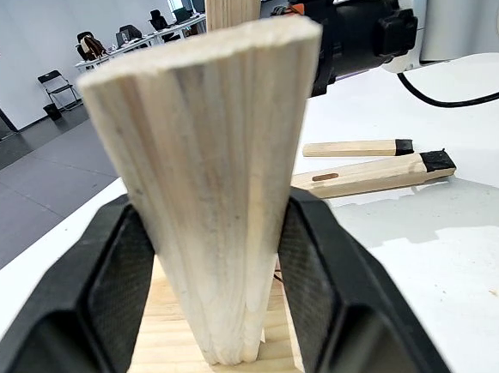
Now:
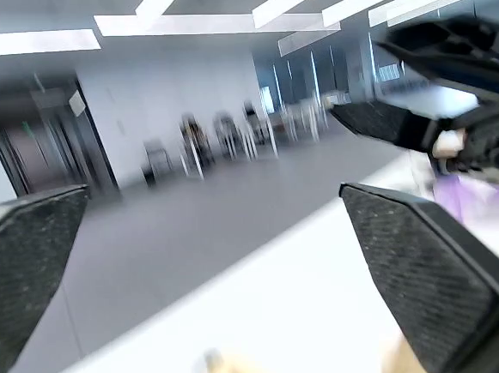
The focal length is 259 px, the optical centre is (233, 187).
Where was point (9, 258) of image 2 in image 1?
on the gripper
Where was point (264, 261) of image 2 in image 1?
hidden
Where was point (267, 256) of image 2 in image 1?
hidden
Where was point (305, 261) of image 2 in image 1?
hidden
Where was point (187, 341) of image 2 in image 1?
hidden
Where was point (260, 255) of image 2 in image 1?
hidden
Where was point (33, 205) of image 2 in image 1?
on the gripper
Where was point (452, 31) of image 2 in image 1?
moved
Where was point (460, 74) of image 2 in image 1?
moved
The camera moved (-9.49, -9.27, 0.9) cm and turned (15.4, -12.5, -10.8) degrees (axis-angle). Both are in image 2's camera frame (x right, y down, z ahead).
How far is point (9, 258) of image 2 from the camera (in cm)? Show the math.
Match in image 1: it moves with the camera, so can't triangulate
Depth by eye ≈ 5.8 cm
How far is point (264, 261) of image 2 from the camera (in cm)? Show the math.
Match in image 1: hidden, so can't triangulate
Depth by eye ≈ 55.2 cm
